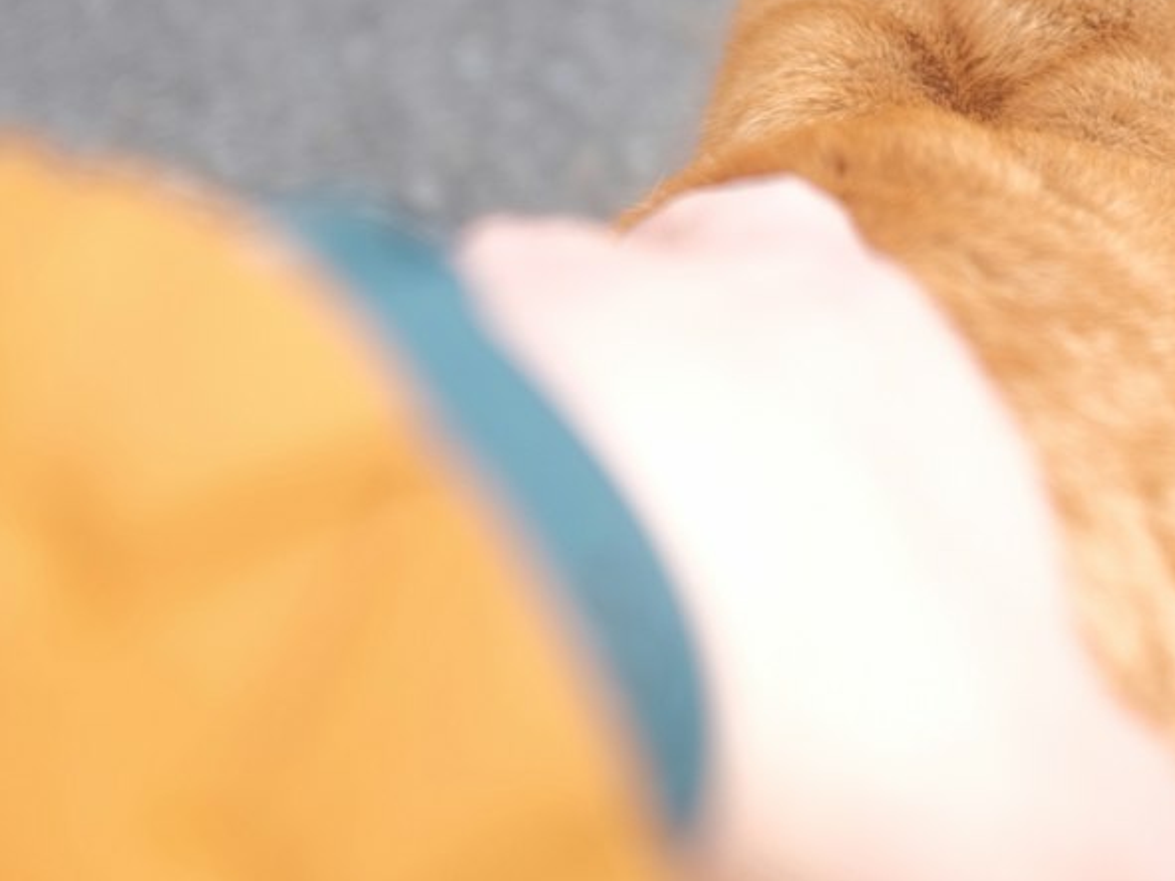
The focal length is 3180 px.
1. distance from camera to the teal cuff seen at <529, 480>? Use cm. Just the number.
36.7
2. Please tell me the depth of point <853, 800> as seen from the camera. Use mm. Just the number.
380
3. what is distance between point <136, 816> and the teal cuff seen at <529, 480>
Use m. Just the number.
0.058
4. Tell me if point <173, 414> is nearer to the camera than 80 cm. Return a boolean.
true
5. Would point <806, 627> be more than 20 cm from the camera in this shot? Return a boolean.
true
